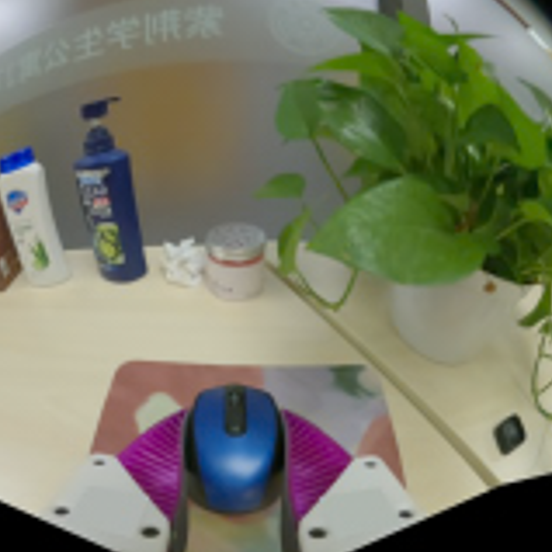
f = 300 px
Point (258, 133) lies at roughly 45.6 cm from the camera.
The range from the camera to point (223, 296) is 35.5 cm.
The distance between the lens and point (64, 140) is 40.3 cm.
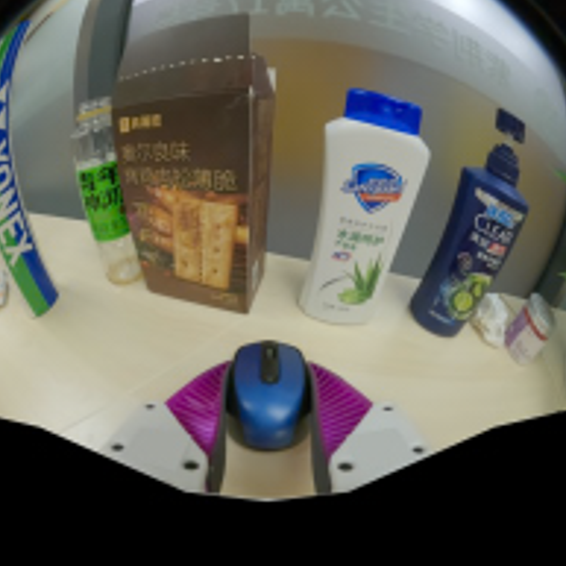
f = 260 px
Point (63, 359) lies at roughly 17.3 cm from the camera.
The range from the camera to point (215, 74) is 11.2 cm.
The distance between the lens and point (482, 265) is 17.5 cm.
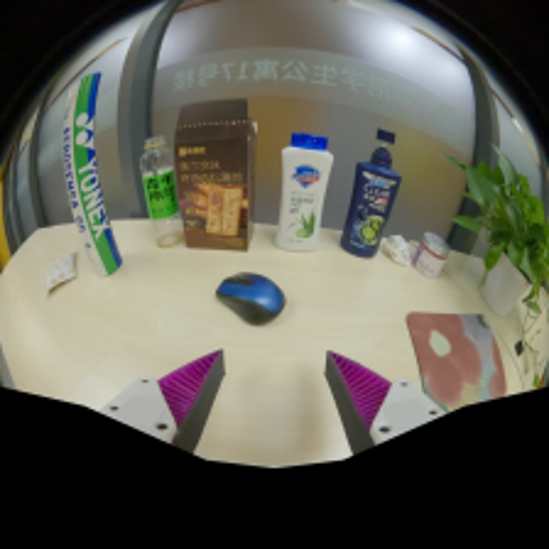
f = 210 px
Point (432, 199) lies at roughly 44.9 cm from the camera.
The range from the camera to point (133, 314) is 25.0 cm.
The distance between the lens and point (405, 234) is 53.1 cm.
